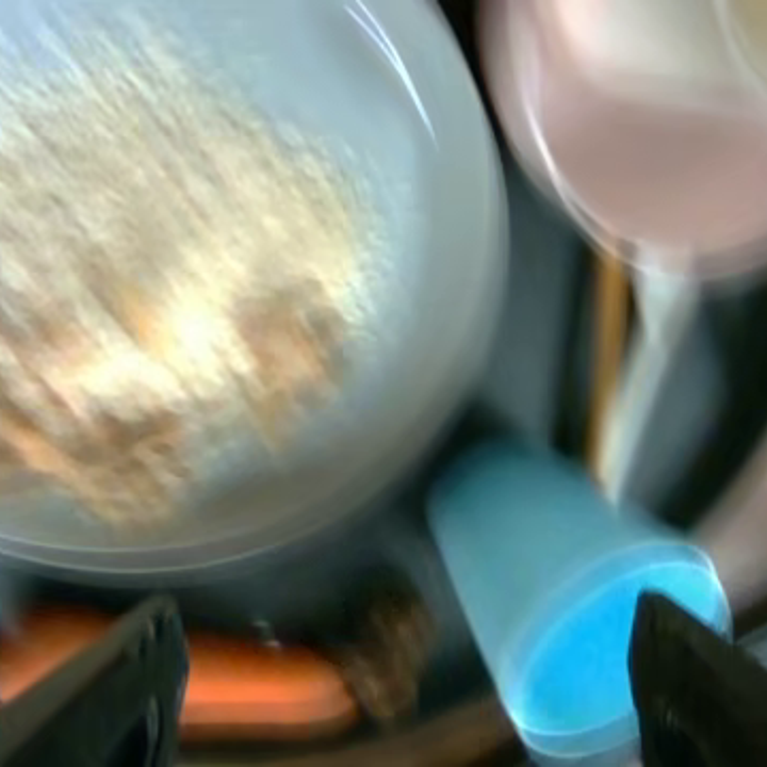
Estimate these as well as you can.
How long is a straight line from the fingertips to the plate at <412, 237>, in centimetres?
14.4 centimetres
